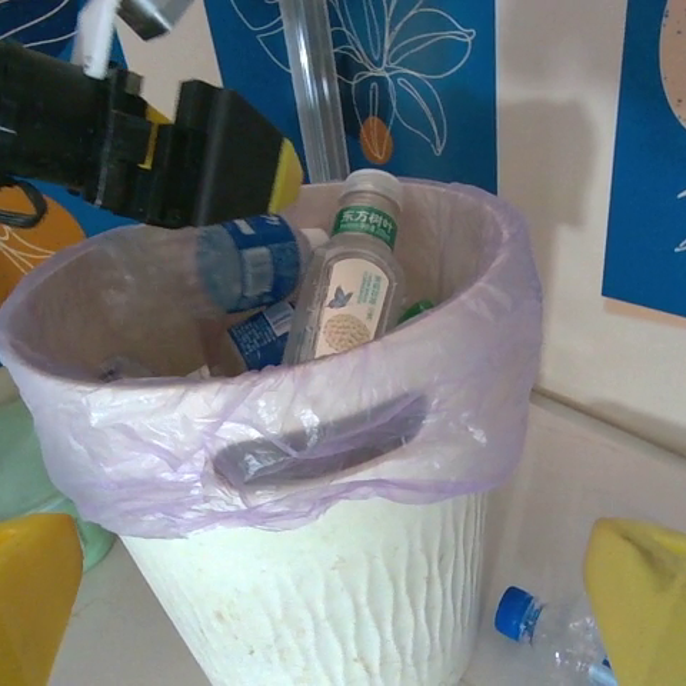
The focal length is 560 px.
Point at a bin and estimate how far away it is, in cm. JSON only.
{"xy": [326, 568], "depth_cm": 26.4}
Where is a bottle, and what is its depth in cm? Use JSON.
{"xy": [349, 300], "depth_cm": 30.0}
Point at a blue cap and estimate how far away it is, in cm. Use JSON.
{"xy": [510, 620], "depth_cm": 37.3}
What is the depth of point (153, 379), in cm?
19.7
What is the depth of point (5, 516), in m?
0.467
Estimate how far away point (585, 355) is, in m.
0.591
